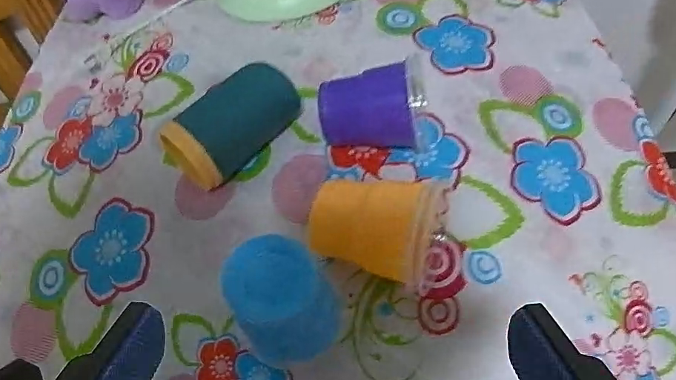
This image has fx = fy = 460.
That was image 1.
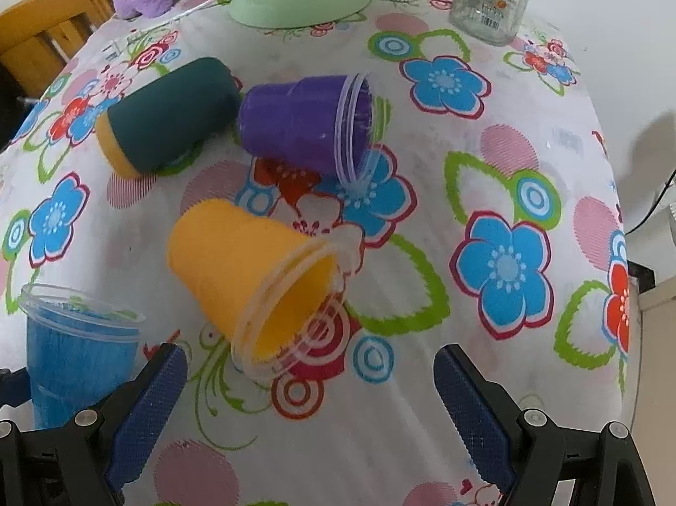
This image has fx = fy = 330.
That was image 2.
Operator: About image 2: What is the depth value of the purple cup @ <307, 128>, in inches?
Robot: 6.8 in
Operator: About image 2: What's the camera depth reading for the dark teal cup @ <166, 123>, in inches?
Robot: 8.2 in
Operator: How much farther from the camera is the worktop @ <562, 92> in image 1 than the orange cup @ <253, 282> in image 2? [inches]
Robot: 10.3 in
